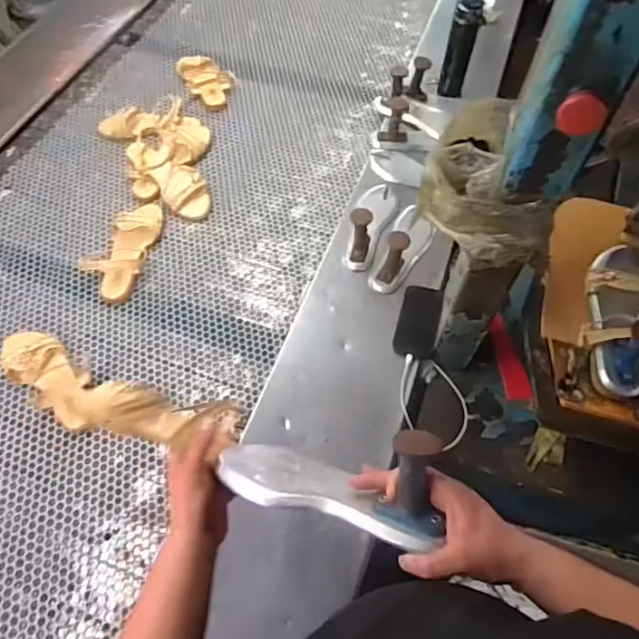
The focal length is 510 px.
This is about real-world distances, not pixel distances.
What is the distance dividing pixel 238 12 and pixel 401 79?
26.84 inches

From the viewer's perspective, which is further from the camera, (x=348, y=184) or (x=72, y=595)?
(x=348, y=184)

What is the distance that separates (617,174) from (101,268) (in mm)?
1855

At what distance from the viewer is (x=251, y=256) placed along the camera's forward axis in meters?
1.082

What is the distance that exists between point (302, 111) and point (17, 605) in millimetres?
1201

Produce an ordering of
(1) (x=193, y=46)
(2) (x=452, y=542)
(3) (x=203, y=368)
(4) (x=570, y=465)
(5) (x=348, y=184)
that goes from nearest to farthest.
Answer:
(2) (x=452, y=542) < (4) (x=570, y=465) < (3) (x=203, y=368) < (5) (x=348, y=184) < (1) (x=193, y=46)

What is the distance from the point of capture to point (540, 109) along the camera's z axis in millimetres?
495

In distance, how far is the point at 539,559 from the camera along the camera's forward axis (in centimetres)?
45.8

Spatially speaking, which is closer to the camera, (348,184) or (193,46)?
(348,184)

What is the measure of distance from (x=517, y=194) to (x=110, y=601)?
78.0cm

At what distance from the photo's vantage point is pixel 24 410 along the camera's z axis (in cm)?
89.4

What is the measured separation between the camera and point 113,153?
1.241m

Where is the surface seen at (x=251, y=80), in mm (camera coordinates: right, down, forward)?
(-187, -658, 1409)

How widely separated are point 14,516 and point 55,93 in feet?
3.651

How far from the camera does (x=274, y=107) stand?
1354 mm

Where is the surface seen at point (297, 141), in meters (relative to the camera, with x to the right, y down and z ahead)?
(-0.055, -0.444, 1.281)

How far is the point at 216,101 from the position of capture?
4.428ft

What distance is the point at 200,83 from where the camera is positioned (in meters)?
1.370

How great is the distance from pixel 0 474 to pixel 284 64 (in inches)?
48.72

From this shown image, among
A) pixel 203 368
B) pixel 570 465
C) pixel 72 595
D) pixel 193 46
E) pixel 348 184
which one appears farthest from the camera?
pixel 193 46

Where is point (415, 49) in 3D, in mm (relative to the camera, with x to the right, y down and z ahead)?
(277, -779, 1481)

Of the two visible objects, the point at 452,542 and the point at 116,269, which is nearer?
the point at 452,542

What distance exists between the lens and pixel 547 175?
55.1 centimetres
